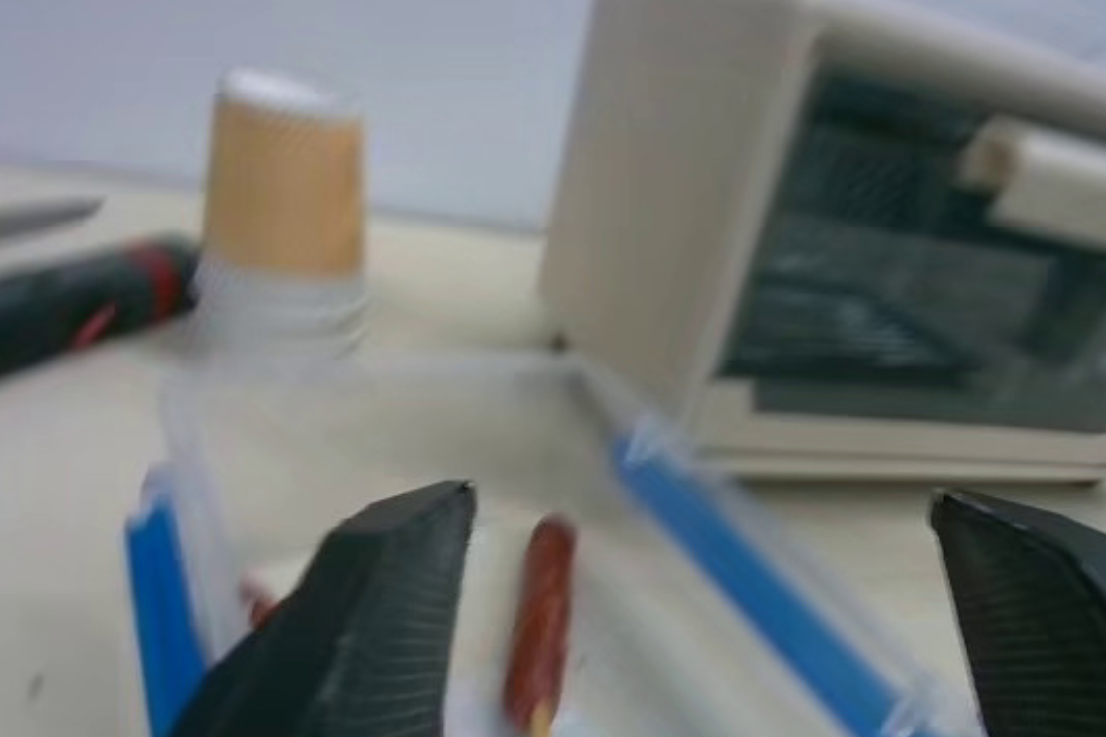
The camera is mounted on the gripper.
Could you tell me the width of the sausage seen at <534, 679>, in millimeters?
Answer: 16 millimeters
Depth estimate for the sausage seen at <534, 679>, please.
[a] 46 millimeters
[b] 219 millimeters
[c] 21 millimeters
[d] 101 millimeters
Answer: b
